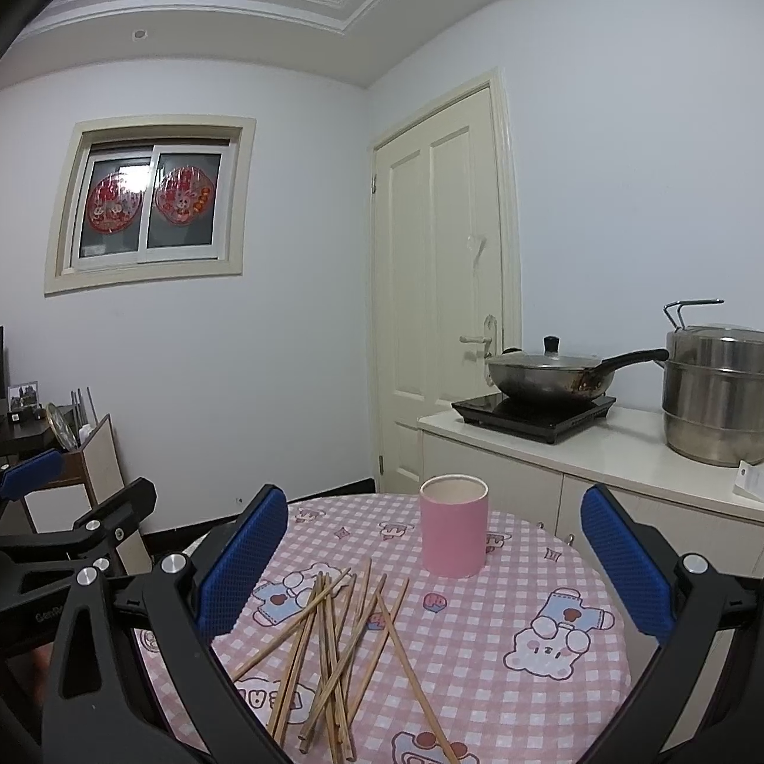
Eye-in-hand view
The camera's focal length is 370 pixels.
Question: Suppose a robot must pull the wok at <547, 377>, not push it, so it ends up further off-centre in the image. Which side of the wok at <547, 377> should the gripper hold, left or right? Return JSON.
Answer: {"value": "right"}

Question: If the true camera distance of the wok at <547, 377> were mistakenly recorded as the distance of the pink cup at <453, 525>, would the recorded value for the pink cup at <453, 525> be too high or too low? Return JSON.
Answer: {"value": "too high"}

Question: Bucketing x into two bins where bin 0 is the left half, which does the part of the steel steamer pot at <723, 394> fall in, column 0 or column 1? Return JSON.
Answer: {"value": "column 1"}

